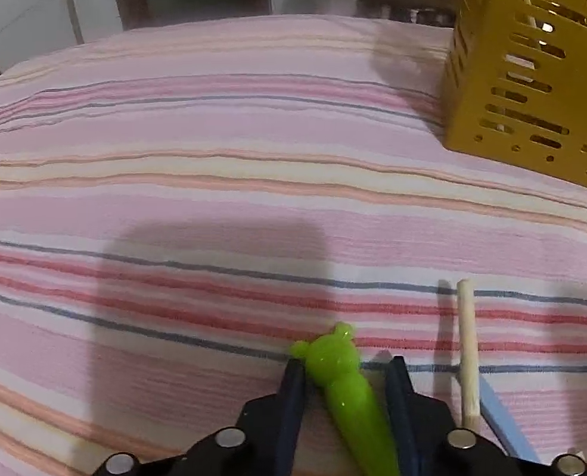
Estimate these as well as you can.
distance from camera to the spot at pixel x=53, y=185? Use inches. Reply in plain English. From the lens, the spot at pixel x=53, y=185 is about 7.2in away.
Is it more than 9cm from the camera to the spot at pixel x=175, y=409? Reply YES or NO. YES.
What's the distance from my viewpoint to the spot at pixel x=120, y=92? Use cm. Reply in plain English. Seen from the camera, the spot at pixel x=120, y=92 lies at a depth of 23.6cm.
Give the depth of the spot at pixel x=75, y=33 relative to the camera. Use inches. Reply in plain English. Relative to the camera, the spot at pixel x=75, y=33 sits at a depth of 49.8in.
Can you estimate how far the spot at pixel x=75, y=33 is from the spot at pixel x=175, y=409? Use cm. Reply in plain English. The straight-line distance between the spot at pixel x=175, y=409 and the spot at pixel x=75, y=33 is 181.1cm.
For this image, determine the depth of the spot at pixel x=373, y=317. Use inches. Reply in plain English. In camera coordinates, the spot at pixel x=373, y=317 has a depth of 5.0in.
